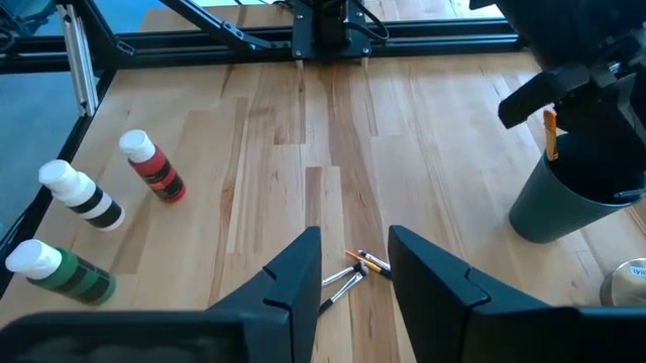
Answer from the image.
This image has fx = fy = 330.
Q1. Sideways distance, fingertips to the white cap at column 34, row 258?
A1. Roughly 24.4 cm left for the white cap at column 34, row 258.

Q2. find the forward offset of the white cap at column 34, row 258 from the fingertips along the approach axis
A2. Estimated 12.1 cm.

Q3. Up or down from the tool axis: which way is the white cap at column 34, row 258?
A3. To aim directly at the white cap at column 34, row 258, the end effector must shift, in its own frame, down.

